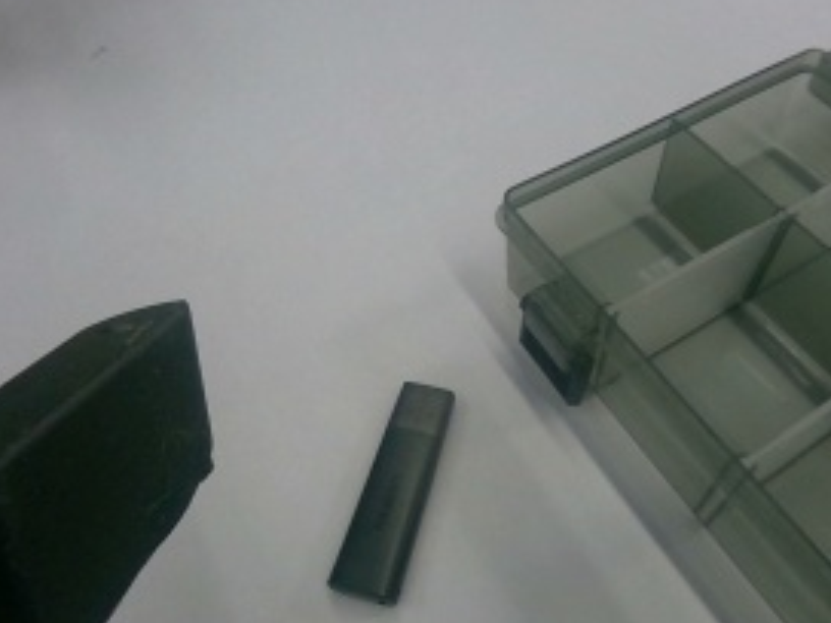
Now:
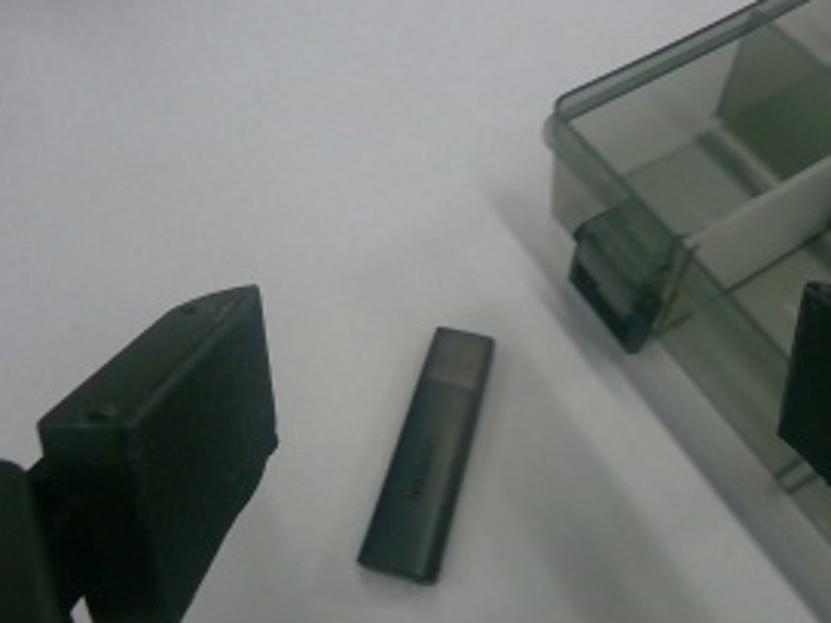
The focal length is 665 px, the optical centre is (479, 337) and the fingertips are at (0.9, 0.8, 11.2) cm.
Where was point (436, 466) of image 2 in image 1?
[400, 501]
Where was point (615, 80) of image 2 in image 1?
[558, 175]
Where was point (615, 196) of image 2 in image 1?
[554, 272]
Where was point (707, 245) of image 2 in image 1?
[626, 314]
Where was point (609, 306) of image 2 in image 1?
[553, 365]
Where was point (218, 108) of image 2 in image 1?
[222, 191]
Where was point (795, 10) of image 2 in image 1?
[706, 120]
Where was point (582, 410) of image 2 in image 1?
[529, 455]
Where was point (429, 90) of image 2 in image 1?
[405, 178]
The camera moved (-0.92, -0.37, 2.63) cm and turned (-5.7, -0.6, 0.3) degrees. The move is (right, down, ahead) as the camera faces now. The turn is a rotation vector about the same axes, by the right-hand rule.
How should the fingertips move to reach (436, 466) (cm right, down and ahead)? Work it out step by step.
Match in image 1: (400, 501)
Lens distortion: small
With the camera's turn undone = (400, 501) rotated by (5.7, 0.6, -0.3) degrees = (409, 433)
Parallax in y = 433 - 466 = -33 px
Pixels from centre = 433 - 337 = 96 px
Depth = (focal length * move down - pixels from centre * move ahead) / parallax = (665 * (-0.37) - 96 * 2.63) / (-33) = (-246.05 - 252.48) / (-33) = -498.53 / (-33) = 15.1 cm
Right of the camera = (x - centre x) * depth / focal length = (436 - 479) * 15.1 / 665 = -1.0 cm
Down from the camera = (y - centre y) * depth / focal length = (466 - 337) * 15.1 / 665 = 2.9 cm
From the fingertips = (right, down, depth) - fingertips = (-1.0, 2.9, 15.1) - (0.9, 0.8, 11.2) = (-1.9, 2.1, 3.9) cm
Would the fingertips close on that exact spot? no
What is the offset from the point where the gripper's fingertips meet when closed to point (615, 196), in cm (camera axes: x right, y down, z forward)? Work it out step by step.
Match in image 1: (554, 272)
Lens distortion: small
With the camera's turn undone = (554, 272) rotated by (5.7, 0.6, -0.3) degrees = (562, 204)
Parallax in x = 562 - 615 = -53 px
Pixels from centre = 562 - 479 = 83 px
Depth = (focal length * move right - pixels from centre * move ahead) / parallax = (665 * (-0.92) - 83 * 2.63) / (-53) = (-611.8 - 218.29) / (-53) = -830.09 / (-53) = 15.7 cm
Right of the camera = (x - centre x) * depth / focal length = (615 - 479) * 15.7 / 665 = 3.2 cm
Down from the camera = (y - centre y) * depth / focal length = (196 - 337) * 15.7 / 665 = -3.3 cm
From the fingertips = (right, down, depth) - fingertips = (3.2, -3.3, 15.7) - (0.9, 0.8, 11.2) = (2.3, -4.1, 4.5) cm
Would the fingertips close on that exact spot? no
